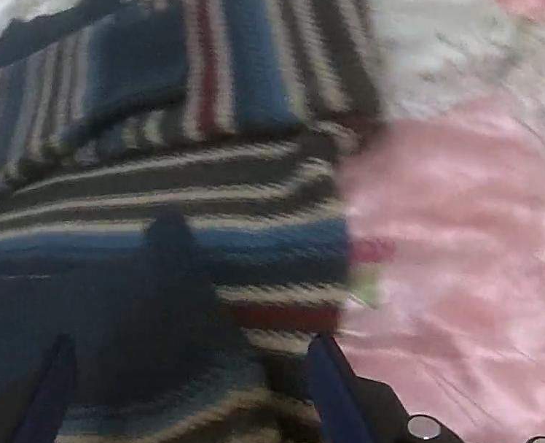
> How far away does the surface at (455, 114) sit from the point where this was shot?
20.7 cm
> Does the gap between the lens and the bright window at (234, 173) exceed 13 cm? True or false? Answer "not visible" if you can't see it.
not visible
> How far is the surface at (377, 233) from the surface at (165, 170)?
13.7 cm
> Depth of the bedspread at (519, 201) from the viewer? Answer "not visible" if you can't see it.
17.9 cm
